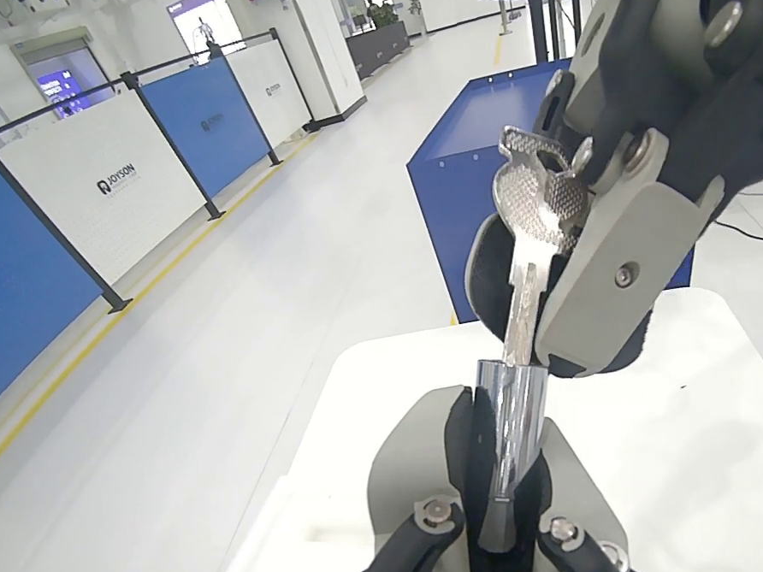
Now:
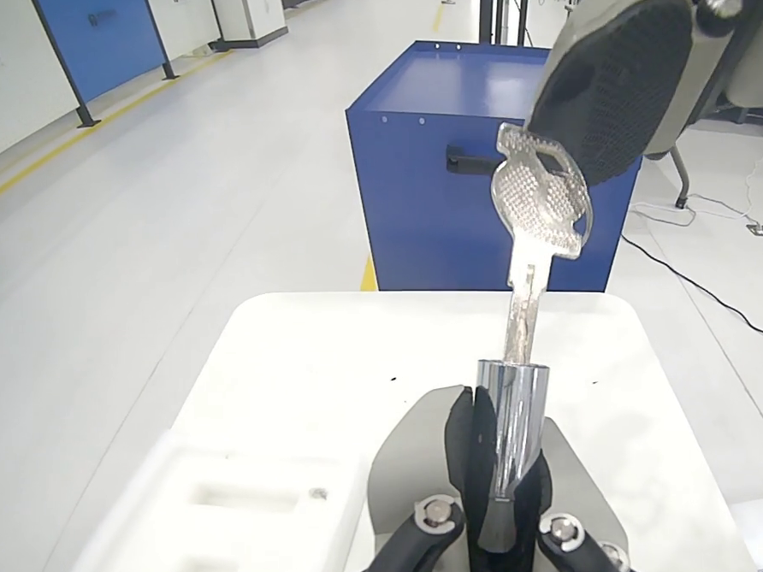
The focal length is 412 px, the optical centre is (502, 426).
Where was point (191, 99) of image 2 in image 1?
[294, 179]
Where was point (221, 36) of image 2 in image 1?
[311, 117]
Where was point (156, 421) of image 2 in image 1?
[290, 463]
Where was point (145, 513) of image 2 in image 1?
[267, 551]
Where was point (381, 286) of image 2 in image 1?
[460, 319]
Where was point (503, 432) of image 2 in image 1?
moved
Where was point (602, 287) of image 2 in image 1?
[686, 281]
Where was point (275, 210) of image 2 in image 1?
[373, 263]
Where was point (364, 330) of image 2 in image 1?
[446, 363]
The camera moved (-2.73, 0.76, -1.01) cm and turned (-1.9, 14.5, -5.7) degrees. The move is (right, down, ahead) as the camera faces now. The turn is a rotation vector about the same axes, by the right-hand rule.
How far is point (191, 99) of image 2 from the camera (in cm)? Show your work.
Same point in image 1: (294, 179)
Lens distortion: too large to triangulate
Depth by eye ≈ 313.1 cm
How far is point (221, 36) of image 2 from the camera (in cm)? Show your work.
Same point in image 1: (311, 117)
Lens distortion: too large to triangulate
Depth by eye ≈ 410.2 cm
